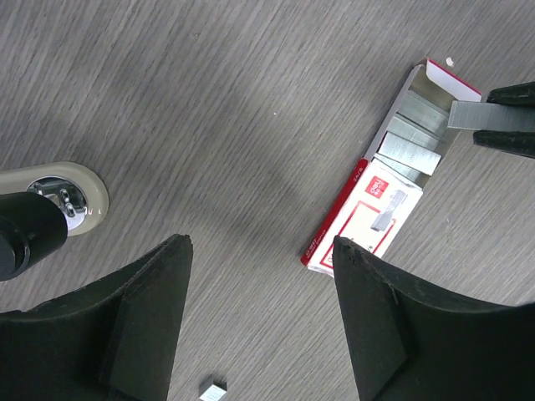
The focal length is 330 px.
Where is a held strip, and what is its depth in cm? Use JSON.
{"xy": [472, 114], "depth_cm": 14.7}
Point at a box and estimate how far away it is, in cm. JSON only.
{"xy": [367, 213], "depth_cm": 17.9}
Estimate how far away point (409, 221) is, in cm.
19.8
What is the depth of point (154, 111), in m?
0.159
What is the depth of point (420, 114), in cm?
16.9
